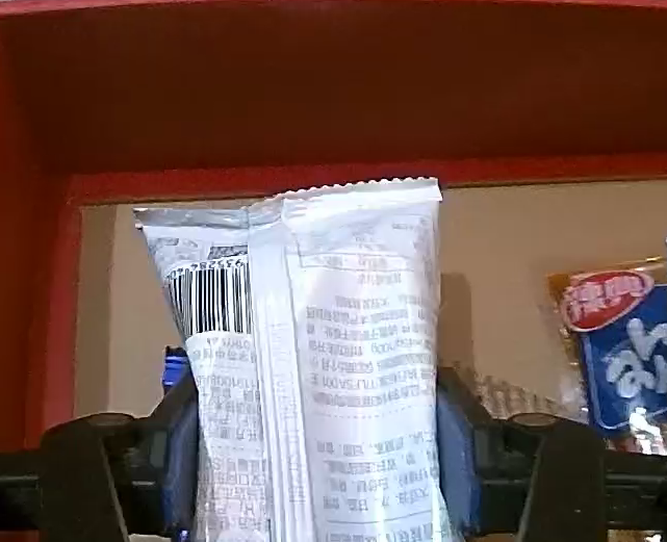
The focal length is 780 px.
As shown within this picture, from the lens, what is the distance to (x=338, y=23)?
182 millimetres

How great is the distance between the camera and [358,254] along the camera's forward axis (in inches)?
5.36

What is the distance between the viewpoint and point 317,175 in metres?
0.229

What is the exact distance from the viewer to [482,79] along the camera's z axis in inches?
8.08

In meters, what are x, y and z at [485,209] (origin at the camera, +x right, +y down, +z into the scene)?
(0.046, -0.018, 0.230)

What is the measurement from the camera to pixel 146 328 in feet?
0.664

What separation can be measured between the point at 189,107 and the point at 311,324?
0.305 ft

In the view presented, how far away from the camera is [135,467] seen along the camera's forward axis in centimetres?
10.0

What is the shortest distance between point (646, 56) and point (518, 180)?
0.056 m

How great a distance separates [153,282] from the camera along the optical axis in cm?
20.9

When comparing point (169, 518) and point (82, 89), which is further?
point (82, 89)

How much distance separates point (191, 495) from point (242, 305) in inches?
1.34

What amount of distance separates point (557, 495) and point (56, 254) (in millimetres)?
162

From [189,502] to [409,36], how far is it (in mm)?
127

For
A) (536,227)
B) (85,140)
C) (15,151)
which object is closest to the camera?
(15,151)

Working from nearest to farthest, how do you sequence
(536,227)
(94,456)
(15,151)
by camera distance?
(94,456) < (15,151) < (536,227)

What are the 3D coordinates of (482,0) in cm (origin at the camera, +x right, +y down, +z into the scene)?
(3.7, -6.6, 18.0)

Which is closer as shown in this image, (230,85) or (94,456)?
(94,456)

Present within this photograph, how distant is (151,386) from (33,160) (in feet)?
0.223

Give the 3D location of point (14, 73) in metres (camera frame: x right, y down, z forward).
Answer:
(-0.080, -0.049, 0.179)

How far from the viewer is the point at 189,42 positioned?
0.181m

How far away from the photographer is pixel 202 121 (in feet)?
0.676

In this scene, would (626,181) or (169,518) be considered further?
(626,181)
